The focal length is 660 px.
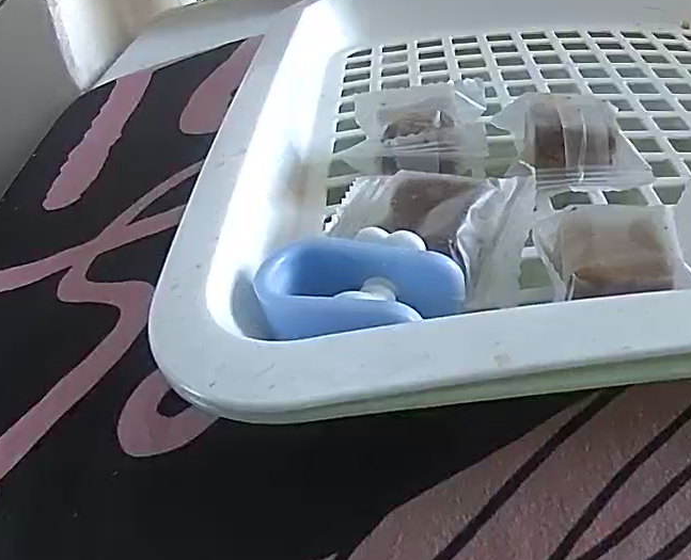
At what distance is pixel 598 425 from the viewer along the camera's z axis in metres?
0.129

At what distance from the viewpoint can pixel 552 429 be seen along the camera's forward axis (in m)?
0.131

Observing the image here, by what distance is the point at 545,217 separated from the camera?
13.7 centimetres

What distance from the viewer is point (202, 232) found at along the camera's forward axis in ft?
0.487

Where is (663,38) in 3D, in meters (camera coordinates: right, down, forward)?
(0.138, -0.121, 0.268)

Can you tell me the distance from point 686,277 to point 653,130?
0.344ft

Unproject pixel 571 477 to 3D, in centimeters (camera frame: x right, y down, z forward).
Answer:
(4.5, 3.9, 12.1)

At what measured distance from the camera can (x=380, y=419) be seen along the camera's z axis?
0.141 meters

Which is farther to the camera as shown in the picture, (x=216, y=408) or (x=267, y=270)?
(x=267, y=270)

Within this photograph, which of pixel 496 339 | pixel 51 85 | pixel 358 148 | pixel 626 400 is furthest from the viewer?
pixel 51 85

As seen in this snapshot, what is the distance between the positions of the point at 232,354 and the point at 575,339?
0.059 m

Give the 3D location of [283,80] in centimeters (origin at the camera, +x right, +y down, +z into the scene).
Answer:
(-2.4, -6.9, 22.1)

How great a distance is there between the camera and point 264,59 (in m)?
0.234

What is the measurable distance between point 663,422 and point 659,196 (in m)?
0.074

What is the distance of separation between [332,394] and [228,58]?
277mm

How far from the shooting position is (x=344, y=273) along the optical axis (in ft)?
0.459

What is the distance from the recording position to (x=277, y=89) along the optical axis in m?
0.212

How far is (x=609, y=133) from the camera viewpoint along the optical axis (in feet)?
0.559

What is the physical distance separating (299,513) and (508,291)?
0.204ft

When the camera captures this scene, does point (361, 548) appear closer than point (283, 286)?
Yes

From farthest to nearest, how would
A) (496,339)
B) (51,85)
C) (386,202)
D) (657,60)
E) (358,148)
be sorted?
(51,85)
(657,60)
(358,148)
(386,202)
(496,339)

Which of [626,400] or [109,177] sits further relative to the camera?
[109,177]
